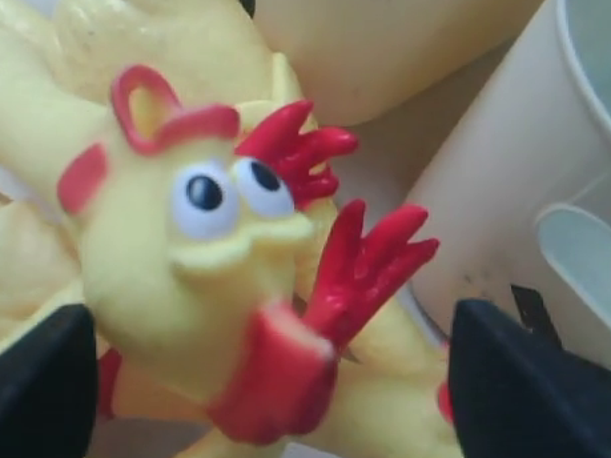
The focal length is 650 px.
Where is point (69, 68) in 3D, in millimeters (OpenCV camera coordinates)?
(-85, -58, 231)

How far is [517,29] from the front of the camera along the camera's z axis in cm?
32.3

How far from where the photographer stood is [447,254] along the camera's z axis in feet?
0.800

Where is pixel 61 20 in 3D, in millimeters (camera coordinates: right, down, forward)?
(-89, -76, 231)

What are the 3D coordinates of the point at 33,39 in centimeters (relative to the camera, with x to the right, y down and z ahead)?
(-10.0, -7.0, 23.4)

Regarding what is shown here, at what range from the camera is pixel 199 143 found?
0.418 feet

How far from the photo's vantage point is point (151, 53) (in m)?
0.223

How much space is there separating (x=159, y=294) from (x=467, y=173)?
0.431 feet

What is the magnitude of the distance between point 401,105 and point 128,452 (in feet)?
0.653

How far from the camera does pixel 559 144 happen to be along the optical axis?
0.555ft

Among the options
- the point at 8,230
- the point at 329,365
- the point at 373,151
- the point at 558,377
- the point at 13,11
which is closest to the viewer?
the point at 558,377

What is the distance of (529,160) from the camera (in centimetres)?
18.3

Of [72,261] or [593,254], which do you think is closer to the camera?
[72,261]

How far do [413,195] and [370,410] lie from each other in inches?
4.31

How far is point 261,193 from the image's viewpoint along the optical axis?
0.411ft

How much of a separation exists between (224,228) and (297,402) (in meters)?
0.033

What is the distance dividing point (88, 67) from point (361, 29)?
0.324ft

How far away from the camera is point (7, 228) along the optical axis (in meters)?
0.169

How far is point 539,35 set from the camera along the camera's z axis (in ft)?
0.575

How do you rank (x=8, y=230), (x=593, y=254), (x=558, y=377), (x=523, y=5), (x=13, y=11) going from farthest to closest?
1. (x=523, y=5)
2. (x=13, y=11)
3. (x=593, y=254)
4. (x=8, y=230)
5. (x=558, y=377)

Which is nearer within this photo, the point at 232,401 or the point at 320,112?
the point at 232,401

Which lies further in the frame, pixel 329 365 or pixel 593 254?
pixel 593 254

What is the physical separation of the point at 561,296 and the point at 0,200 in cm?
16.9
